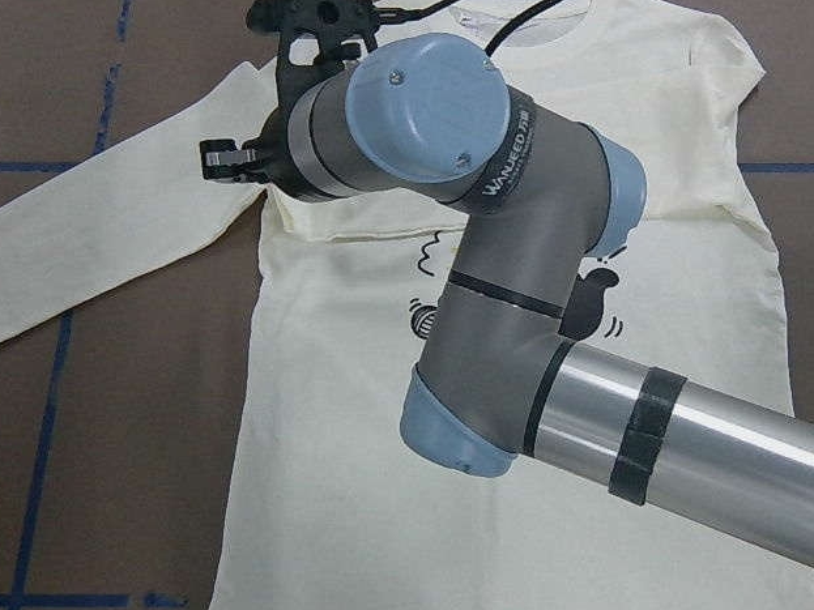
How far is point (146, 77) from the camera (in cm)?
93.3
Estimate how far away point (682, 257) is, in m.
0.862
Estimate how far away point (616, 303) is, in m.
0.845
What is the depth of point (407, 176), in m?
0.490
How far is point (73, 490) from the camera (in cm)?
78.9
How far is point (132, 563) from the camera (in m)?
0.763
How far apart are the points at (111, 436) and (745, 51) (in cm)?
70.6
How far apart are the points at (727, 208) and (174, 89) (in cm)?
56.7
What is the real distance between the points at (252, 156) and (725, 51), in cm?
51.7
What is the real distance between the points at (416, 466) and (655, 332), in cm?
24.7
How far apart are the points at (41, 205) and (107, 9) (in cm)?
22.9
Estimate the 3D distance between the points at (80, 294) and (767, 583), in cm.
66.4
